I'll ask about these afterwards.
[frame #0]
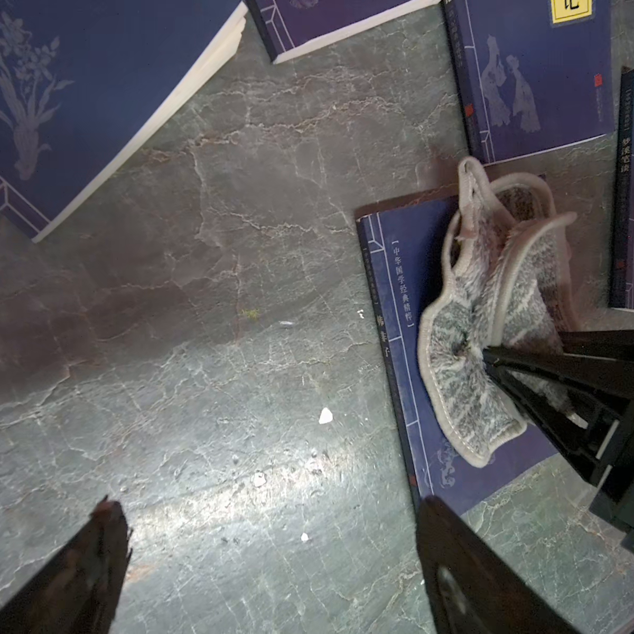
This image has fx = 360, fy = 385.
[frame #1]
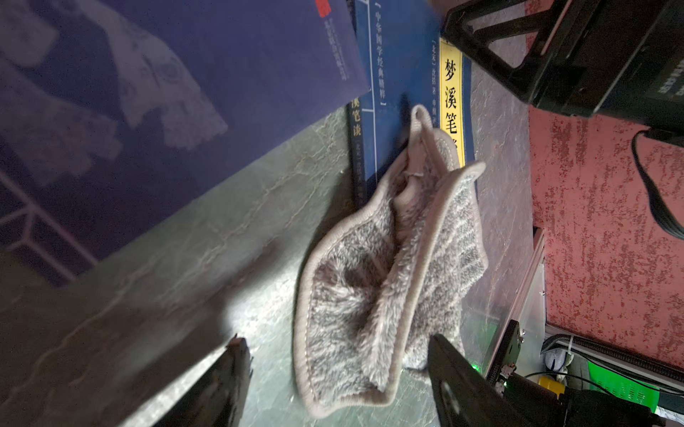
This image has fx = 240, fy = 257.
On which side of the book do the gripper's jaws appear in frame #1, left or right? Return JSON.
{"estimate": "right"}

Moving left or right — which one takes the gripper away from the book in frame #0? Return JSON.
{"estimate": "left"}

